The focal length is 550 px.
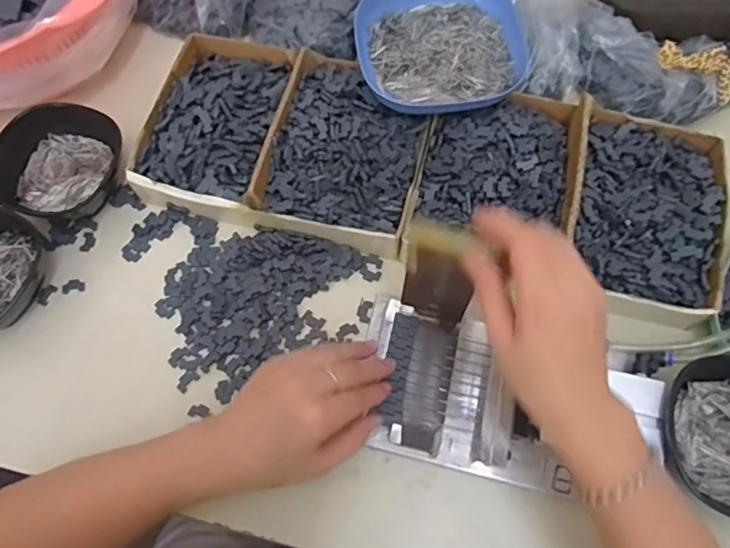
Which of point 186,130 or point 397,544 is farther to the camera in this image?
point 186,130

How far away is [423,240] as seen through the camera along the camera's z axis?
33.2 centimetres

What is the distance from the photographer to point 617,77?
51.2cm

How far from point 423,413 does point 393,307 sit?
0.276 feet

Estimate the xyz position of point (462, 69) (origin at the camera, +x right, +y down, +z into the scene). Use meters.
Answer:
(0.085, -0.178, 0.479)

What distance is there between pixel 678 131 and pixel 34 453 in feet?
1.930

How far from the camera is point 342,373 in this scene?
1.220 feet

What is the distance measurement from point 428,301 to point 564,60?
0.854 ft

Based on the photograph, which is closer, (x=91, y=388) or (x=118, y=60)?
(x=91, y=388)

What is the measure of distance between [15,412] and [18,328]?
6.8cm

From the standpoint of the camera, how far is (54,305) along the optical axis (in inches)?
18.23

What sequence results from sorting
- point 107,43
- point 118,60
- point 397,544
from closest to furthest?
point 397,544, point 107,43, point 118,60

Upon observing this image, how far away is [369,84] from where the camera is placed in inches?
18.71

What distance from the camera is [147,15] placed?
0.566 m

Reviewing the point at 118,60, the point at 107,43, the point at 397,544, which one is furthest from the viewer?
the point at 118,60

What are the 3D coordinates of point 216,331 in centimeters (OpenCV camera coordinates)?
(-12.0, 4.6, 44.7)

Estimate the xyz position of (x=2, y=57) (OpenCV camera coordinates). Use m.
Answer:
(-0.285, -0.170, 0.429)

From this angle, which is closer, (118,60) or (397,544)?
(397,544)

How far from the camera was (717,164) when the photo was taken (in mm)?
464

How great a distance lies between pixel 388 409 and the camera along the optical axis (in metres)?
0.406

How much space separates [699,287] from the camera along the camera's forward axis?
1.409 feet

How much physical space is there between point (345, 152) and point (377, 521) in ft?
0.941

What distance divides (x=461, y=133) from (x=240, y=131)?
7.70 inches
